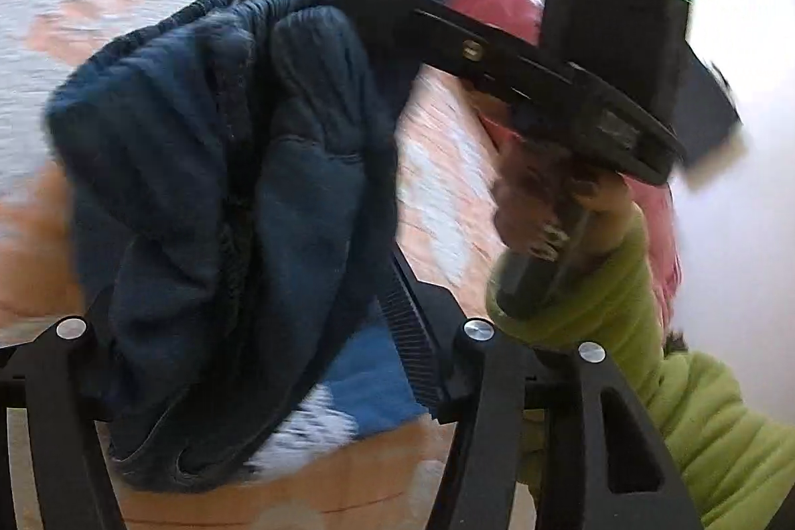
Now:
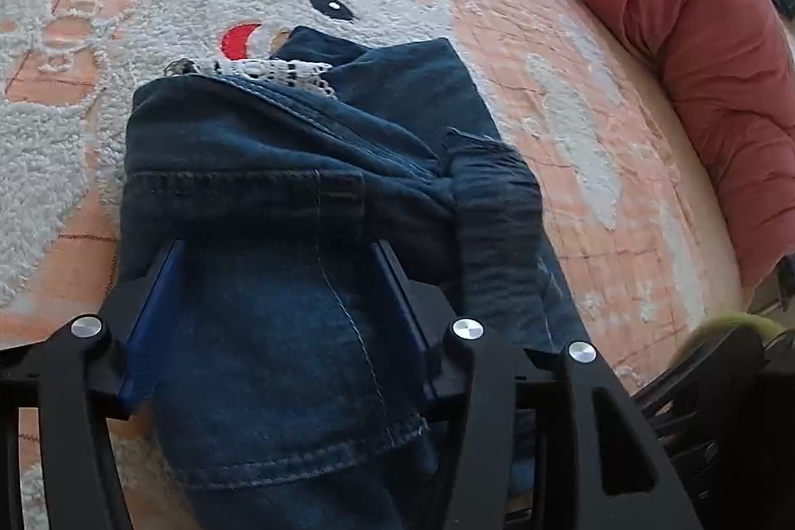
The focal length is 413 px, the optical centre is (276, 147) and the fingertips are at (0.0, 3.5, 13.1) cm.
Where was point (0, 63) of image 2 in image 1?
[22, 15]
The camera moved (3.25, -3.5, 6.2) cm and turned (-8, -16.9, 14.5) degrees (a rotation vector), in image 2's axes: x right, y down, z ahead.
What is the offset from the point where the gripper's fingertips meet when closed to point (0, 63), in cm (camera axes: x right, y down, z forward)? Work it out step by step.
In image 1: (22, 15)
Lens distortion: large, but it mostly cancels out here
Corrected for the turn = (22, 15) rotated by (8, 16.9, -14.5) degrees = (132, 20)
Disparity in x = 132 − 0 = 132 px
Pixels from centre = 132 − 276 = -144 px
Depth = (focal length × move right − pixels from centre × move ahead) ÷ disparity = (413 × 3.25 − (-144) × 6.2) ÷ 132 = (1342.25 − (-892.8)) ÷ 132 = 2235.05 ÷ 132 = 16.9 cm
Right of the camera ≈ -13.7 cm
Down from the camera ≈ -4.2 cm
Offset = (right, down, depth) − fingertips = (-13.7, -4.2, 16.9) − (0.0, 3.5, 13.1) = (-13.7, -7.7, 3.8) cm
Is that point where the fingertips would close? no
